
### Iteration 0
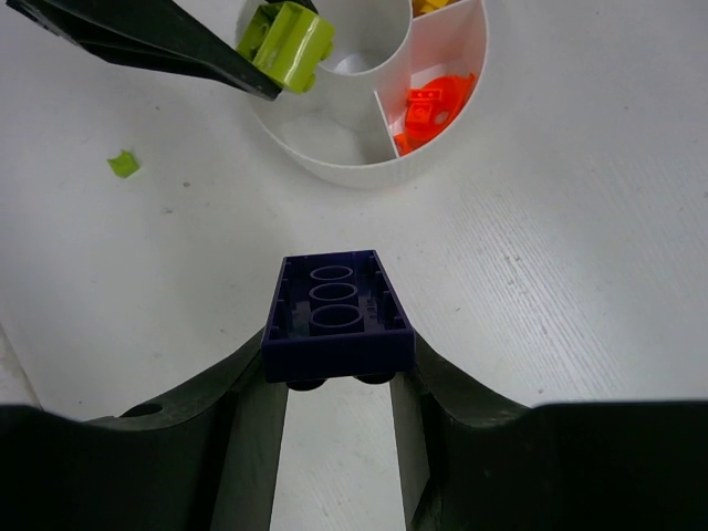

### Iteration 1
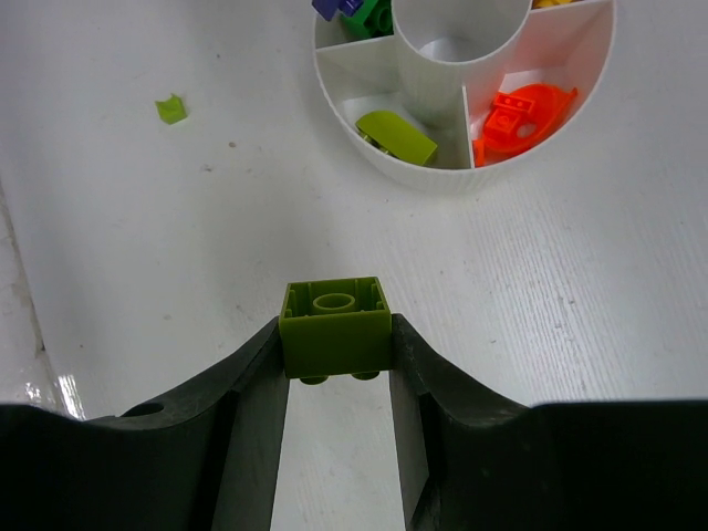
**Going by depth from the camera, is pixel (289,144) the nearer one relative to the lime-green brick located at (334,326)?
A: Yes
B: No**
B

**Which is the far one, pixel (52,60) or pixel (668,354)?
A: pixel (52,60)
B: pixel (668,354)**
A

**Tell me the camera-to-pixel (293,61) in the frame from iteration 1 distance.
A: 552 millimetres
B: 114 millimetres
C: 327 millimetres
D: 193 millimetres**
C

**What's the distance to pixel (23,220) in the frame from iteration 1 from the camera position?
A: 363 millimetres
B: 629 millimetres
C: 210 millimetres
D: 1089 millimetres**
A

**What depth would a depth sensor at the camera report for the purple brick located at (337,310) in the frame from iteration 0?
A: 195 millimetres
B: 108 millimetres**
B

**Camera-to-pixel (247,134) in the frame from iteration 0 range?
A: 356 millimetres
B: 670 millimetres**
A

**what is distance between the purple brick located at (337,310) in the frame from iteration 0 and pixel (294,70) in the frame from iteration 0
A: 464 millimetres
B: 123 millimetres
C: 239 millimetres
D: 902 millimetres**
B

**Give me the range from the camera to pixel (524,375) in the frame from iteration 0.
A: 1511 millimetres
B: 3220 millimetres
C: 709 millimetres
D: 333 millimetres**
D

